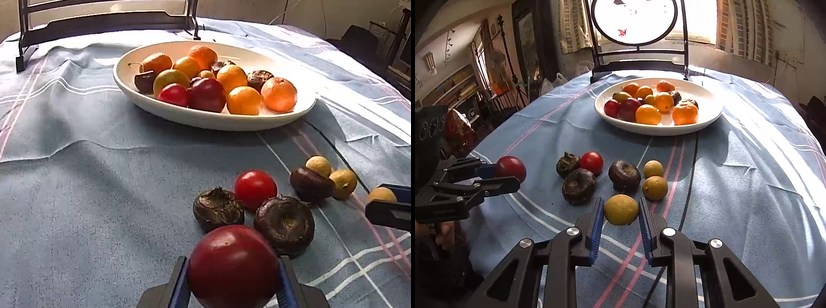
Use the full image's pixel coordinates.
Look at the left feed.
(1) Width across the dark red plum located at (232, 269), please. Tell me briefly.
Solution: It measures about 3.6 centimeters.
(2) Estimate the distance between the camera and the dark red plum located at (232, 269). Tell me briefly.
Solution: About 9.9 centimeters.
